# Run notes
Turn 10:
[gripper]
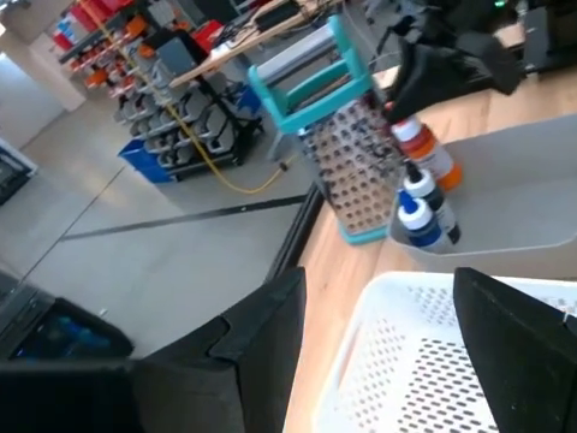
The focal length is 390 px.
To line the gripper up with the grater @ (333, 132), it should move 0.026 meters left and 0.000 meters up.
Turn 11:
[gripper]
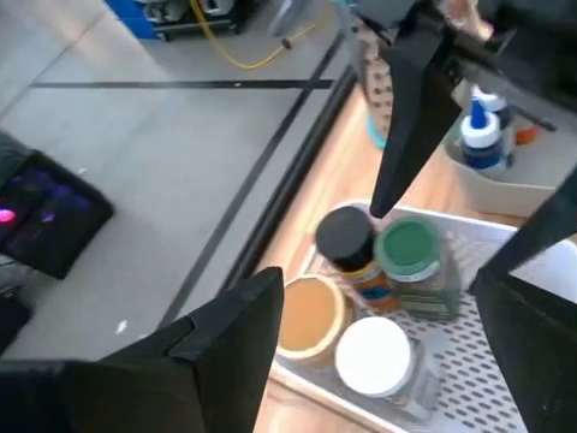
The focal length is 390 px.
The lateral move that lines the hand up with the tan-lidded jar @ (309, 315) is 0.035 meters left.
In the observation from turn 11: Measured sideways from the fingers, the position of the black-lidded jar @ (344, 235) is 0.013 meters left.
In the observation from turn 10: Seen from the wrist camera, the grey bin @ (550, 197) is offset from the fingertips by 0.206 meters right.
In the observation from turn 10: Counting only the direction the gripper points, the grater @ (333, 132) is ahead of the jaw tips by 0.333 meters.
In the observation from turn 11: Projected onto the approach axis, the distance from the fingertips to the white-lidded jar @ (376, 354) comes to 0.090 meters.
